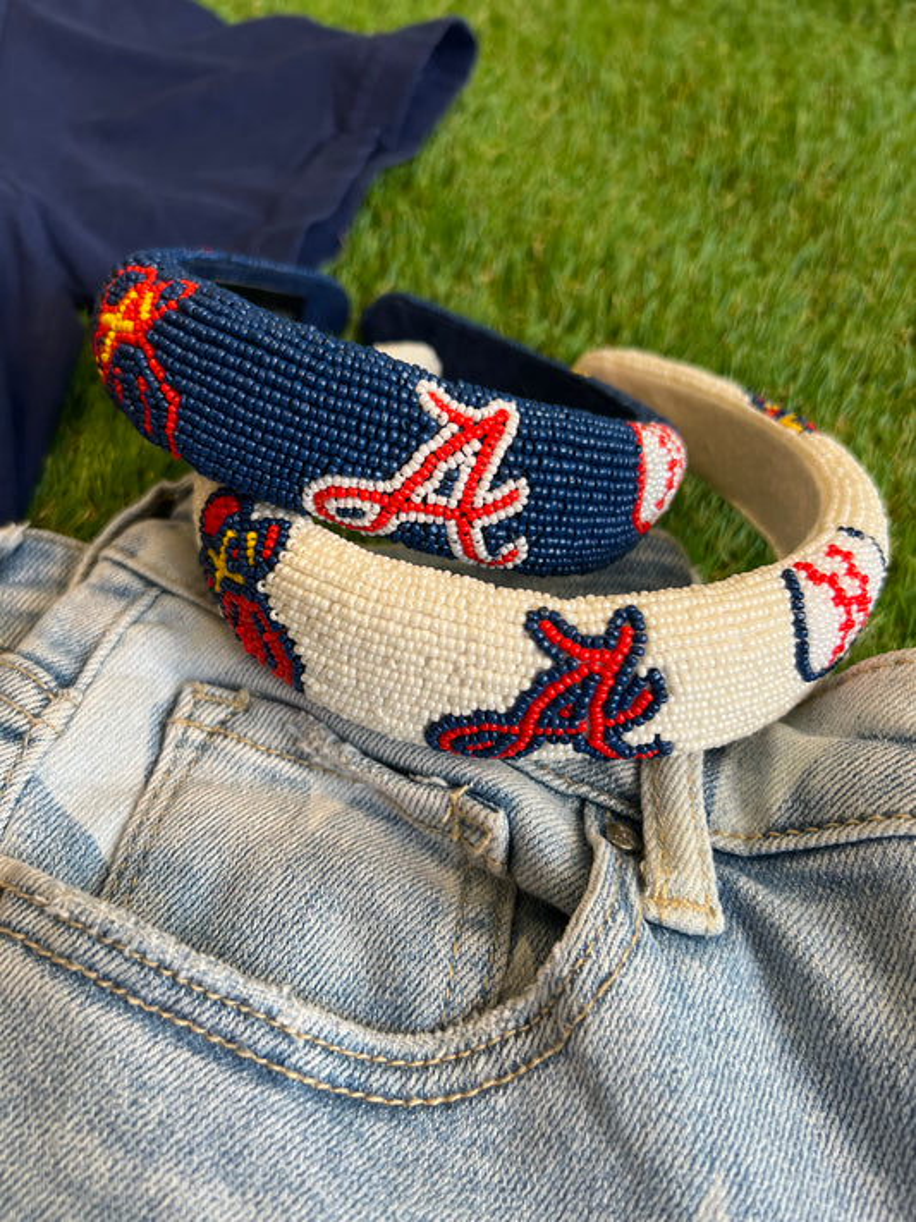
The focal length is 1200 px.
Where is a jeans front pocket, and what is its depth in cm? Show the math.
Pixel: (313, 867)
Edges: (152, 774), (499, 980)
Span in pixels = √((499 - 152)² + (980 - 774)²) = 404 px
Real span ≈ 8.4 cm
Distance from the camera = focal length · real span / span in pixels = 1200 · 8.4 / 404 = 25.0 cm
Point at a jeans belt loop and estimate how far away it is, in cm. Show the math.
Pixel: (677, 848)
Edges: (669, 757), (688, 932)
Span in pixels = √((688 - 669)² + (932 - 757)²) = 176 px
Real span ≈ 3.6 cm
Distance from the camera = focal length · real span / span in pixels = 1200 · 3.6 / 176 = 24.5 cm
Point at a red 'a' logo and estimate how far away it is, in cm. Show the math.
Pixel: (439, 483)
Edges: (306, 511), (523, 478)
Span in pixels = √((523 - 306)² + (511 - 478)²) = 219 px
Real span ≈ 4.6 cm
Distance from the camera = focal length · real span / span in pixels = 1200 · 4.6 / 219 = 25.2 cm
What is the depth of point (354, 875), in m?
0.251
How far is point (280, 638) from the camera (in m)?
0.254
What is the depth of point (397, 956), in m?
0.242
